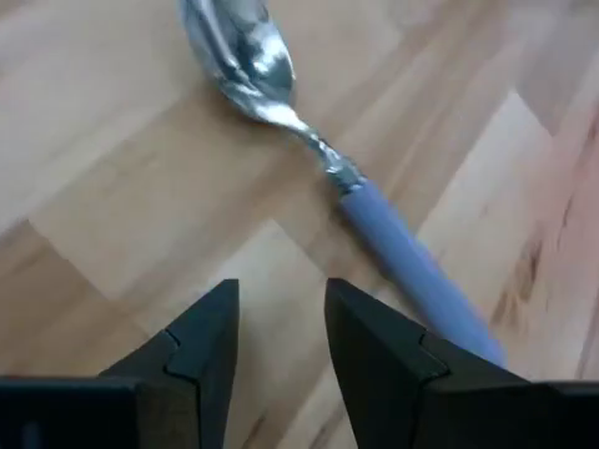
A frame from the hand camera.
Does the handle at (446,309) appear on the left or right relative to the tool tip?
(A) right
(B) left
A
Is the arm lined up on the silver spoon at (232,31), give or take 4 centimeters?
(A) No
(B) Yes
A
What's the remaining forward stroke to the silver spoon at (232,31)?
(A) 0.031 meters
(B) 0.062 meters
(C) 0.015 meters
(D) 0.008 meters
A
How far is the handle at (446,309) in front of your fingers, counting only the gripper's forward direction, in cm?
1.6 centimeters.
